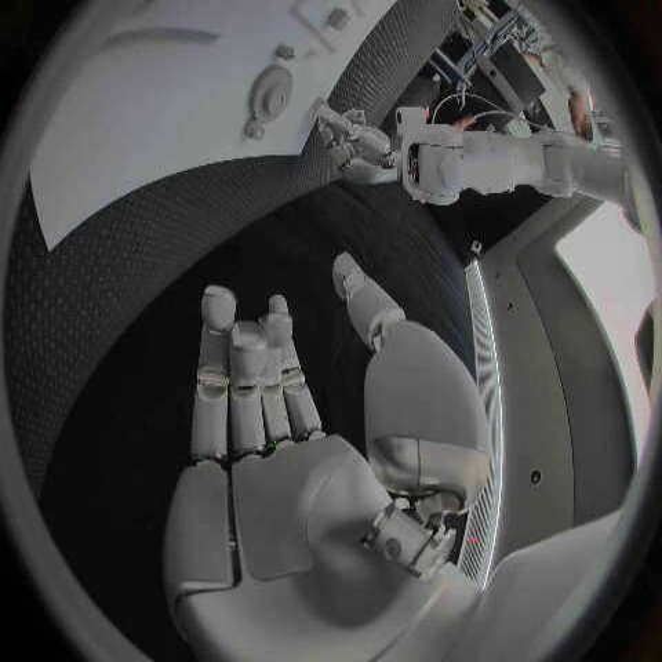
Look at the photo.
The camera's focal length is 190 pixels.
How much distance separates the camera from the spot at pixel 196,237 (centimeters)?
22.5 cm
How much distance separates the camera from the spot at pixel 277,186 (centimeters)?
33.7 cm
How much distance separates the camera from the spot at pixel 236,153 (centimeters)?
18.1 cm
